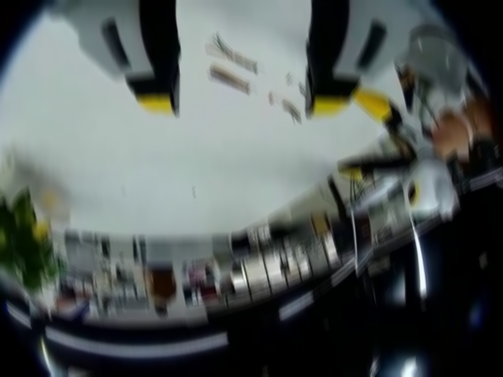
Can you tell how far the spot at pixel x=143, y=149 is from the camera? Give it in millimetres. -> 275 millimetres
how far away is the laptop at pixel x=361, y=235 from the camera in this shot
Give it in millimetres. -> 582 millimetres
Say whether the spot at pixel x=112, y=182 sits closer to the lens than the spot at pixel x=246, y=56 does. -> no
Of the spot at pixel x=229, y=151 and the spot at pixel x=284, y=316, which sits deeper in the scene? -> the spot at pixel x=284, y=316
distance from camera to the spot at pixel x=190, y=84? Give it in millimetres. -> 196 millimetres
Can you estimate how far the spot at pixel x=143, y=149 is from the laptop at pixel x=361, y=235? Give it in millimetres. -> 798 millimetres
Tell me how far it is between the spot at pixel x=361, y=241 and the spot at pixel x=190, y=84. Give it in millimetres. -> 767 millimetres
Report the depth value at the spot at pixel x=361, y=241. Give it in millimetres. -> 573 millimetres
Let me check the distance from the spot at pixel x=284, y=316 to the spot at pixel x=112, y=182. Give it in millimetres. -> 5477 millimetres
